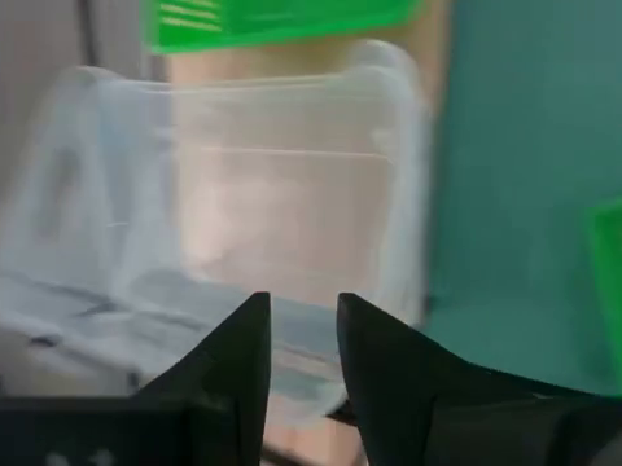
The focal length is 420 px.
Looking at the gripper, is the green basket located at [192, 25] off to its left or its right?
left

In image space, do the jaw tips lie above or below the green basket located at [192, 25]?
below

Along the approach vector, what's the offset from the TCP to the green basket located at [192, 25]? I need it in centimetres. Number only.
19.4

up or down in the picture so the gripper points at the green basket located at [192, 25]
up

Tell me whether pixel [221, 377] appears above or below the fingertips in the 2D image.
below

